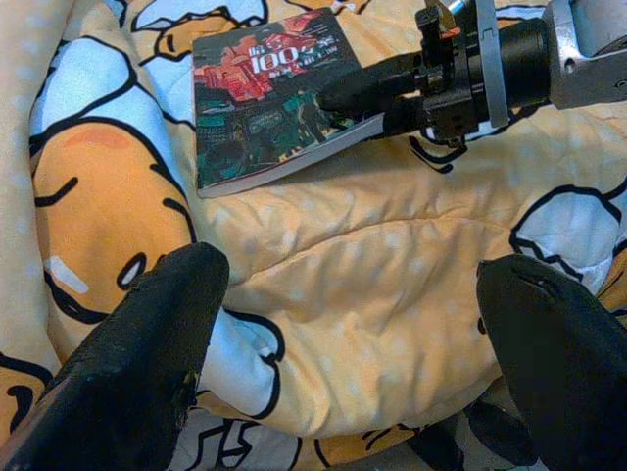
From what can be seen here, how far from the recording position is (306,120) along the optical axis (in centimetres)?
29.9

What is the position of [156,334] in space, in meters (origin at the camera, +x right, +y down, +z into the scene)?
(-0.026, 0.016, 0.065)

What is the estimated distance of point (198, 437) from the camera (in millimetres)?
347

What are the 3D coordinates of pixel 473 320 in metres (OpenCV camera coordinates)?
(0.118, 0.064, 0.299)

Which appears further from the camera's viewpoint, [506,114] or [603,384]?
[506,114]

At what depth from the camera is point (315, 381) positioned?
0.849 ft

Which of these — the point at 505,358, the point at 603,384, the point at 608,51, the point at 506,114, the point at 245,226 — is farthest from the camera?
the point at 245,226

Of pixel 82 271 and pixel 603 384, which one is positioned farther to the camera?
pixel 82 271

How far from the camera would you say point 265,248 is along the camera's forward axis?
0.258 m

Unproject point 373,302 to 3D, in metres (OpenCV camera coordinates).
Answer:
(0.040, 0.048, 0.283)

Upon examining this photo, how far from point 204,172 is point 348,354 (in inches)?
6.43

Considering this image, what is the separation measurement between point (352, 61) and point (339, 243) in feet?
0.553

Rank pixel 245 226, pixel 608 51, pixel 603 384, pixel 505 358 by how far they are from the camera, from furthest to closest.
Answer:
1. pixel 245 226
2. pixel 608 51
3. pixel 505 358
4. pixel 603 384

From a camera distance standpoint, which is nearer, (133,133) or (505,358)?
(505,358)

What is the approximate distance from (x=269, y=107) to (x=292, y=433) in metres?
0.239

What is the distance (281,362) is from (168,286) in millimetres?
198

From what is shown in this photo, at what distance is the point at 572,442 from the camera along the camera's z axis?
2.61 inches

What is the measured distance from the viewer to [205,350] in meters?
0.088

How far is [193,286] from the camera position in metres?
0.080

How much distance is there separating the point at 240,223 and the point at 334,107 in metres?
0.102

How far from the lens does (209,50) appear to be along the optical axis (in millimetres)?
368

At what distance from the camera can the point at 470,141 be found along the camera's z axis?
0.312 metres

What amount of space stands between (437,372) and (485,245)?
0.099 m
